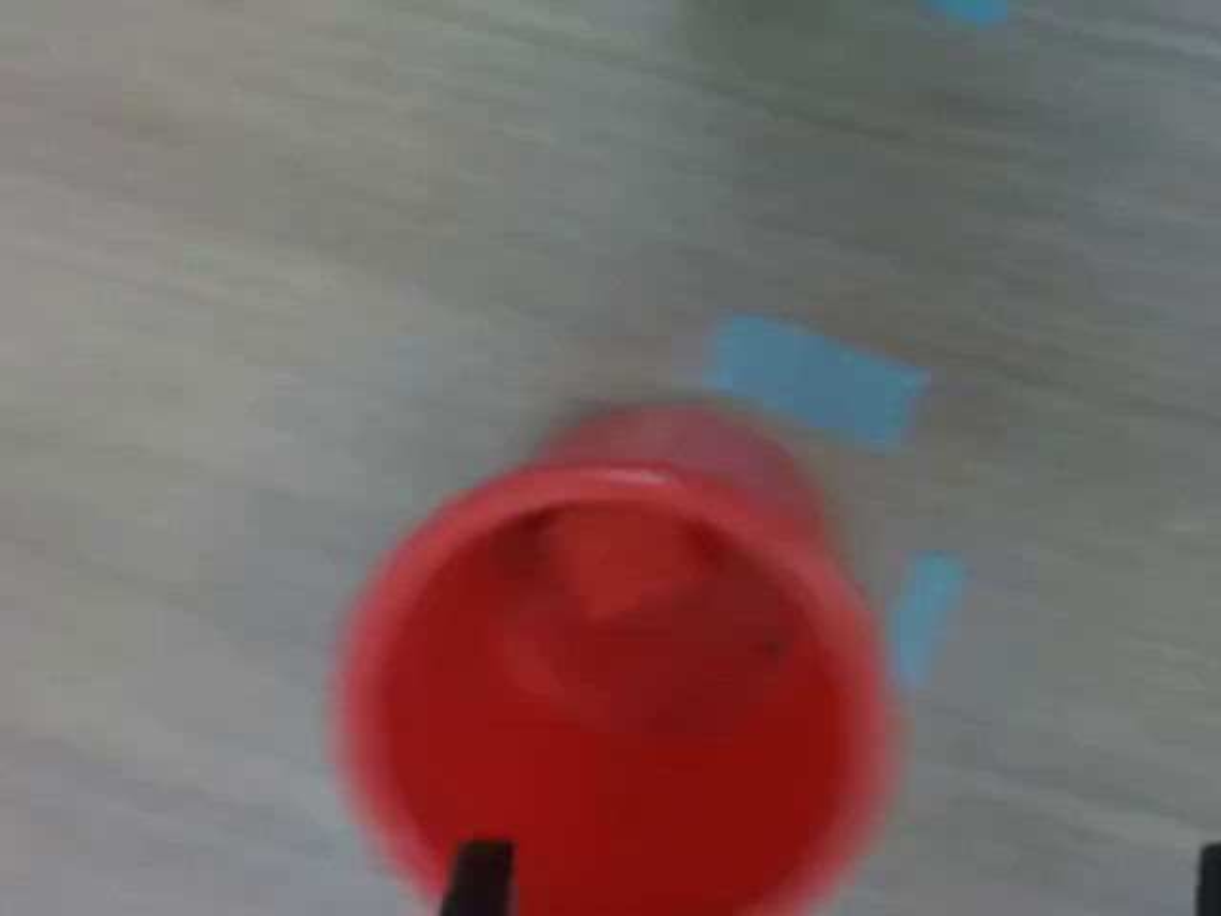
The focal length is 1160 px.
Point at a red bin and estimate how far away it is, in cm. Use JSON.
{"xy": [613, 666], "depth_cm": 26.9}
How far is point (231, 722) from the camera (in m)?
0.30
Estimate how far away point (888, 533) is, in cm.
25.5
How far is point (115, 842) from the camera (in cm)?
31.5
